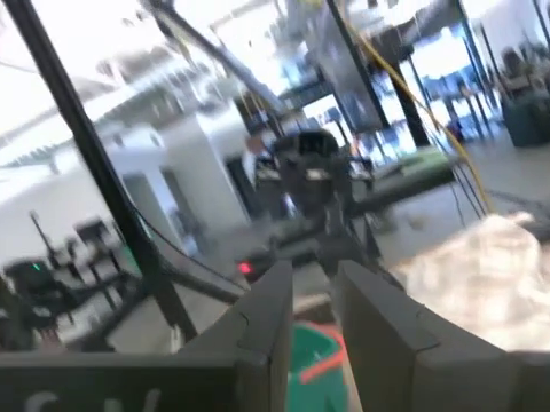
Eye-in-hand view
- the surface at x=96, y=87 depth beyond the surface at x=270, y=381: 4.15 meters
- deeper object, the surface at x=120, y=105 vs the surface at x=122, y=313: the surface at x=120, y=105
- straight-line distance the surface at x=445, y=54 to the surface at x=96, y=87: 4.36 meters
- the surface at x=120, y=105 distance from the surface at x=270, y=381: 5.23 meters
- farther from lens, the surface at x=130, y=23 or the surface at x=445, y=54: the surface at x=445, y=54
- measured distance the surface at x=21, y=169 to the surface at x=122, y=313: 4.64 meters
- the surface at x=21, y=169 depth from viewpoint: 4.58 meters
